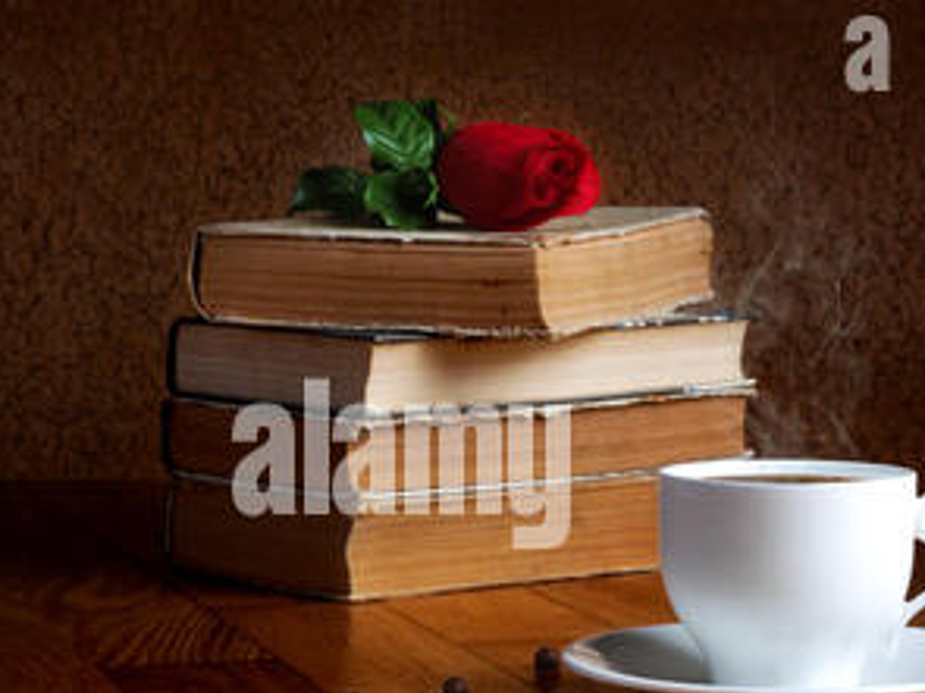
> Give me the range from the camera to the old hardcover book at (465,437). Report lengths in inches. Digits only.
48.7
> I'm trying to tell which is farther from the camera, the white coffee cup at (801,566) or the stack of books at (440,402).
stack of books
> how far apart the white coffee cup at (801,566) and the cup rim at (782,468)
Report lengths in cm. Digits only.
4.9
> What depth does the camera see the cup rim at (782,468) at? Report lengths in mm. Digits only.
1010
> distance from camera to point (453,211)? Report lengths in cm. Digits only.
128.0
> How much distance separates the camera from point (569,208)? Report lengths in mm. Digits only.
1283
